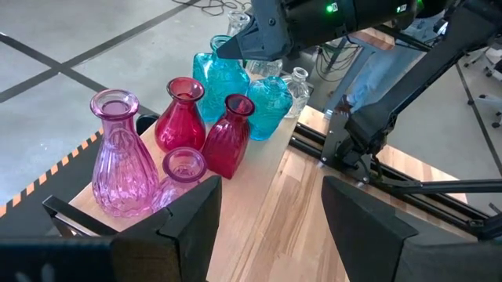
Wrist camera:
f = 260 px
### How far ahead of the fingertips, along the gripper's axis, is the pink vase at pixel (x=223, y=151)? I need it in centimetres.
20.1 centimetres

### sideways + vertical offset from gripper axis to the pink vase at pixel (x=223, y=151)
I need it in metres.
Left 0.047 metres / down 0.064 metres

